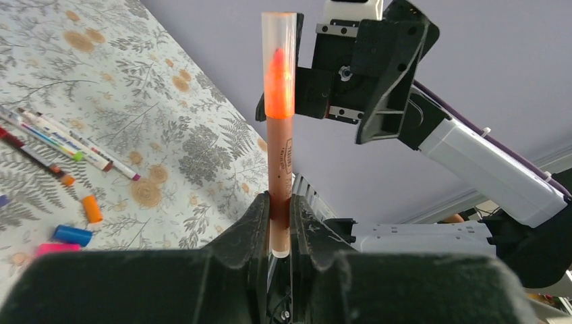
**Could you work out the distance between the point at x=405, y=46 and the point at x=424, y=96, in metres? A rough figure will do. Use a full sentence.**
The distance from the point at x=405, y=46 to the point at x=424, y=96 is 0.11 m.

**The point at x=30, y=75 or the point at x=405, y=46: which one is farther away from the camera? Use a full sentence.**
Of the point at x=30, y=75 and the point at x=405, y=46, the one with the larger depth is the point at x=30, y=75.

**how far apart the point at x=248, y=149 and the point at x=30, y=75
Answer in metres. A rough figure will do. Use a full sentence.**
The Euclidean distance from the point at x=248, y=149 to the point at x=30, y=75 measures 0.39 m.

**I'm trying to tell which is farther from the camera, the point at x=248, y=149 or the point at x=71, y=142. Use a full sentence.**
Between the point at x=71, y=142 and the point at x=248, y=149, the one that lies farther from the camera is the point at x=248, y=149.

